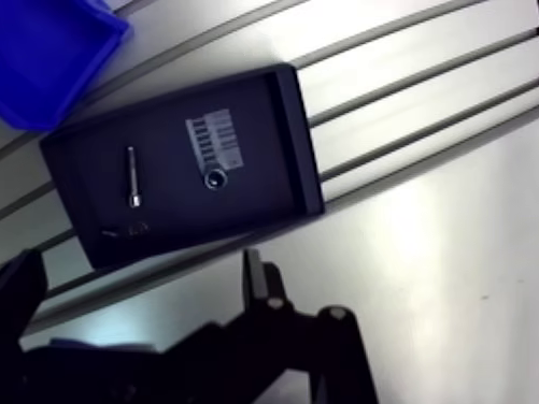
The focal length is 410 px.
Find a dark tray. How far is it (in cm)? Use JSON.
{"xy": [187, 215], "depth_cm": 36.1}
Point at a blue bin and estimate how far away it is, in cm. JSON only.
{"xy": [25, 49], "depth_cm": 30.3}
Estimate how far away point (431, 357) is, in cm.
43.5
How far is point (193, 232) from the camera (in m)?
0.367
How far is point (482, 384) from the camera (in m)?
0.467
